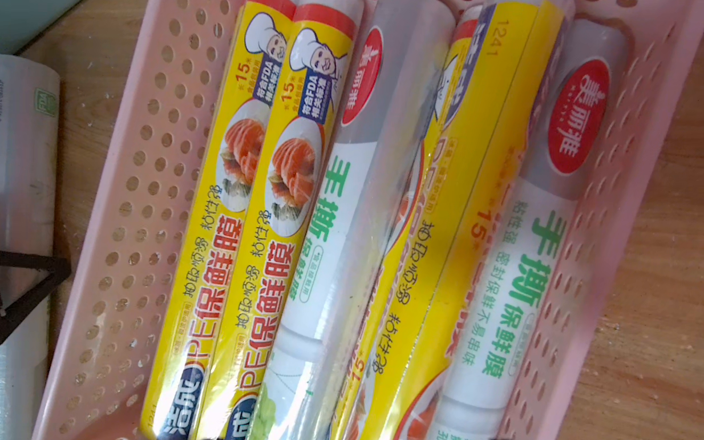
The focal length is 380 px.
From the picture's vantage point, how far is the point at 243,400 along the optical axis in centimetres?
24.0

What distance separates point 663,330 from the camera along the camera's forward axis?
203mm

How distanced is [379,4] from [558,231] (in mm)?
150

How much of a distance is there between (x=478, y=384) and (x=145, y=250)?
0.219m

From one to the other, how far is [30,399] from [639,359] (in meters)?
0.454

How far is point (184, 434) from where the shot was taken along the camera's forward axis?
254mm

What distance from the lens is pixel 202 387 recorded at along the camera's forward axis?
9.73 inches

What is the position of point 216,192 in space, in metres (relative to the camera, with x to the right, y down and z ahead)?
(-0.086, -0.016, 0.248)

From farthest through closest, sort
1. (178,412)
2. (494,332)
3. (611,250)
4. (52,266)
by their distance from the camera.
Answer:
(52,266), (178,412), (494,332), (611,250)

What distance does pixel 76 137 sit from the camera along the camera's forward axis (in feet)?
1.143

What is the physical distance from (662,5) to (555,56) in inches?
1.84

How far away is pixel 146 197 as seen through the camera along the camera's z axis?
24.7cm

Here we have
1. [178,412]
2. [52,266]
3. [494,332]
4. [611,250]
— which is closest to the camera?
[611,250]

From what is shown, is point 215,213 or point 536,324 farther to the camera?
point 215,213

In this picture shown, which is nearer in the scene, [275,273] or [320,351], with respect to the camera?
[320,351]

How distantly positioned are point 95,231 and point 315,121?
140 mm

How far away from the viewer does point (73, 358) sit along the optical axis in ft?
0.757

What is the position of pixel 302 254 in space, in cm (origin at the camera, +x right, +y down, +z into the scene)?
(-2.9, 1.9, 22.6)

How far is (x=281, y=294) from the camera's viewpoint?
0.243 metres

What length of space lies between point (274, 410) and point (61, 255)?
255 mm

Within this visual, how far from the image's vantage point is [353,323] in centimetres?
21.6

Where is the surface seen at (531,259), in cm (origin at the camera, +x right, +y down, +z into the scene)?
(8.7, 1.8, 18.2)

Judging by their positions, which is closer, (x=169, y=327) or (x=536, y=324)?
(x=536, y=324)
